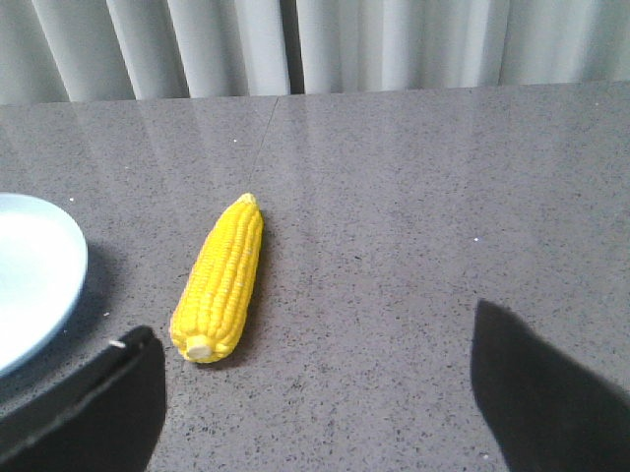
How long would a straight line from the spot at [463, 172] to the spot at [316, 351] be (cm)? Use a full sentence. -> The direct distance between the spot at [463, 172] and the spot at [316, 351] works out to 27.3 centimetres.
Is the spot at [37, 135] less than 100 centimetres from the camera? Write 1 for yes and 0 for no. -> 1
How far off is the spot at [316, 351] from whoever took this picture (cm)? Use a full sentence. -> The spot at [316, 351] appears at a camera distance of 34.8 centimetres.
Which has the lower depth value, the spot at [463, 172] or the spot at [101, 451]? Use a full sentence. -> The spot at [463, 172] and the spot at [101, 451] differ in depth, and the closer of them is the spot at [101, 451].
